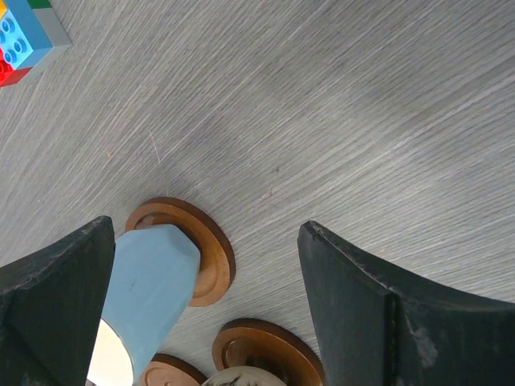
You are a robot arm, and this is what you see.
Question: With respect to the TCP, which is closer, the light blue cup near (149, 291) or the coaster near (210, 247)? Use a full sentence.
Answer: For the light blue cup near (149, 291) versus the coaster near (210, 247), the item nearer the tool tip is the light blue cup.

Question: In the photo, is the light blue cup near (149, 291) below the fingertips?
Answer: Yes.

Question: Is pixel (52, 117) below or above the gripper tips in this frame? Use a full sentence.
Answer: Pixel (52, 117) appears above the gripper tips in the frame.

